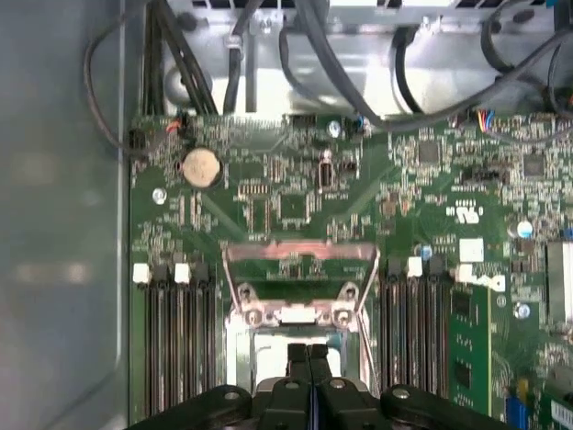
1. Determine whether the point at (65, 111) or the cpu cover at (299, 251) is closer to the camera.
The point at (65, 111)
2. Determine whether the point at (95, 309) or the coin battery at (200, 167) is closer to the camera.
The point at (95, 309)
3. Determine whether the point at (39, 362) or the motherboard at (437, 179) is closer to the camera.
The point at (39, 362)
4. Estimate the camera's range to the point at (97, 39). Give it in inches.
6 in
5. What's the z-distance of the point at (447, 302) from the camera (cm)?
19 cm
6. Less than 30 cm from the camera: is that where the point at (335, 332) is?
Yep
